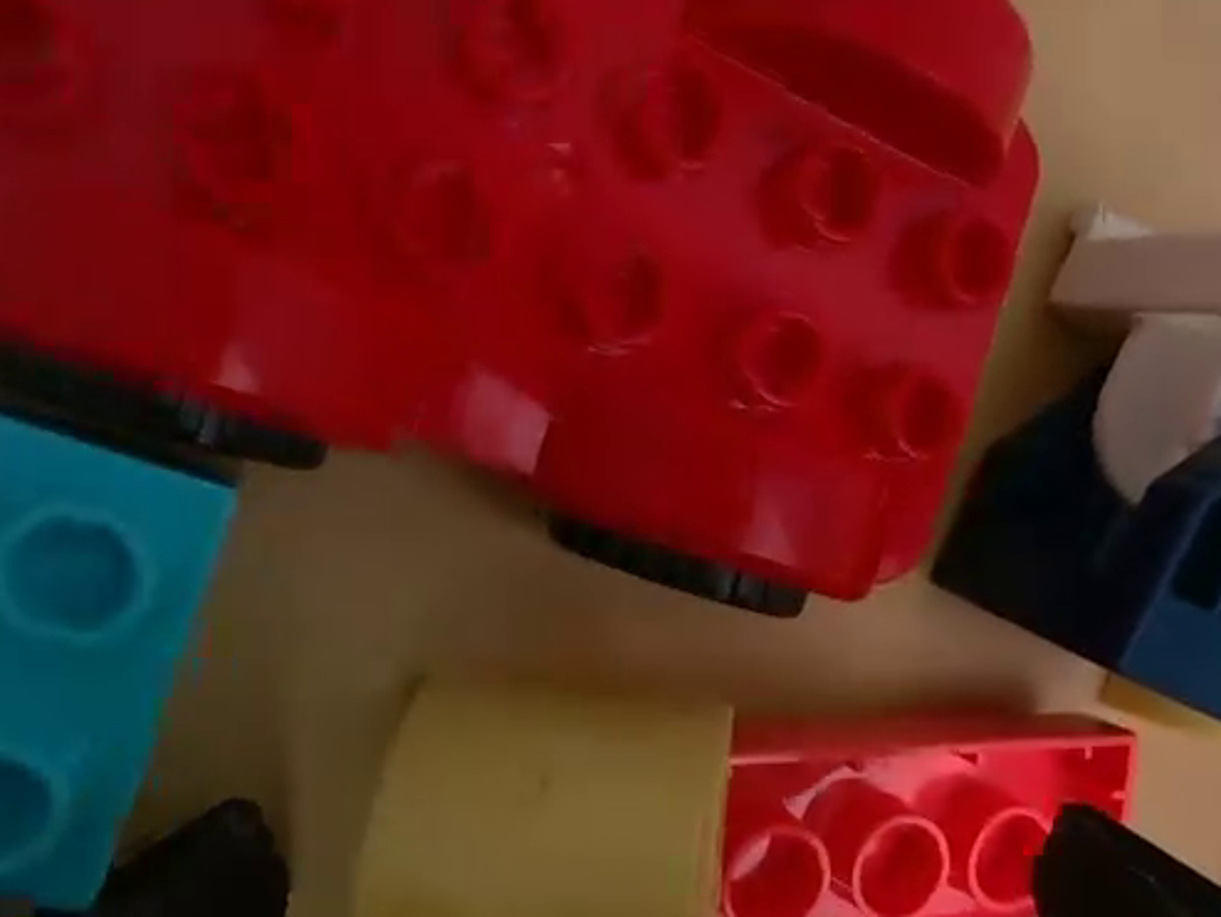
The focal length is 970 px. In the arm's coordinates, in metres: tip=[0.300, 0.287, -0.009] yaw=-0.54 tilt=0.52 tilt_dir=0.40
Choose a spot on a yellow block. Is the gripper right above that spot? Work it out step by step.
Yellow block: pixel (537, 863)
Going straight down, the gripper lands at: (653, 858)
Error right in the image ≈ -0.013 m
Error up in the image ≈ 0.004 m
Image right, in the arm's axes = (cos(yaw), sin(yaw)) = (cos(-0.54), sin(-0.54)) = (0.858, -0.514)
Image up, in the arm's axes = (-sin(yaw), cos(yaw)) = (0.514, 0.858)
Move = error right × image right + error up × image up = -0.013 × (0.858, -0.514) + 0.004 × (0.514, 0.858) = (-0.009, 0.010) m
Goal = tip + move = (0.300, 0.287) + (-0.009, 0.010) = (0.291, 0.297) m
Length of the move = √((-0.009)² + 0.010²) = 0.013 m
Lined up (within 0.02 m)? 0.013 < 0.02, so yes
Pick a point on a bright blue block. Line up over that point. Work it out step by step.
Bright blue block: pixel (25, 567)
Going straight down, the gripper lands at: (653, 858)
Error right in the image ≈ -0.050 m
Error up in the image ≈ 0.032 m
Image right, in the arm's axes = (cos(yaw), sin(yaw)) = (cos(-0.54), sin(-0.54)) = (0.858, -0.514)
Image up, in the arm's axes = (-sin(yaw), cos(yaw)) = (0.514, 0.858)
Move = error right × image right + error up × image up = -0.050 × (0.858, -0.514) + 0.032 × (0.514, 0.858) = (-0.026, 0.053) m
Goal = tip + move = (0.300, 0.287) + (-0.026, 0.053) = (0.274, 0.340) m
Length of the move = √((-0.026)² + 0.053²) = 0.059 m
Lined up already (within 0.02 m)? 0.059 ≥ 0.02, so no
